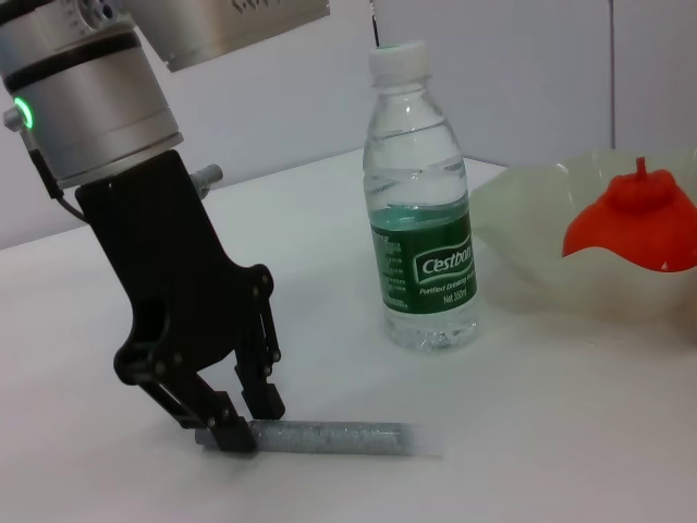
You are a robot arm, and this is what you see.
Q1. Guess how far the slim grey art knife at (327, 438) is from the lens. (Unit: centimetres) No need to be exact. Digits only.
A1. 35

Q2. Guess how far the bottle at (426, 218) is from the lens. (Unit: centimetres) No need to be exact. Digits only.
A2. 37

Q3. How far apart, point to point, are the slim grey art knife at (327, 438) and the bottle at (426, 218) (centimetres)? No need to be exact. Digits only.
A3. 13

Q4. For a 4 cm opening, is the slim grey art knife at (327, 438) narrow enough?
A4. yes

